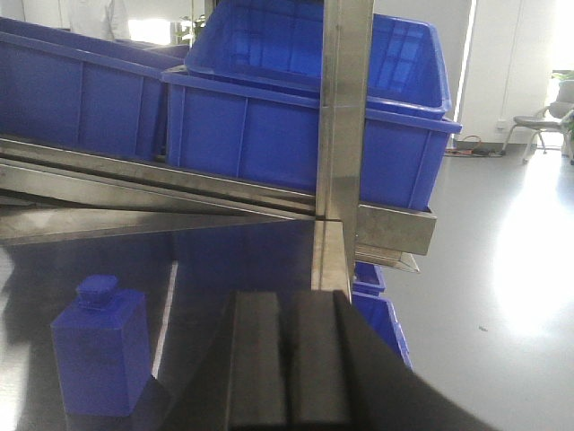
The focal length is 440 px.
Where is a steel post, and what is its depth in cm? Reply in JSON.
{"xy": [345, 108], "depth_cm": 64.2}
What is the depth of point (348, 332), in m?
0.097
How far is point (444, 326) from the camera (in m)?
1.897
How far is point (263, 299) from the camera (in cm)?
10.9
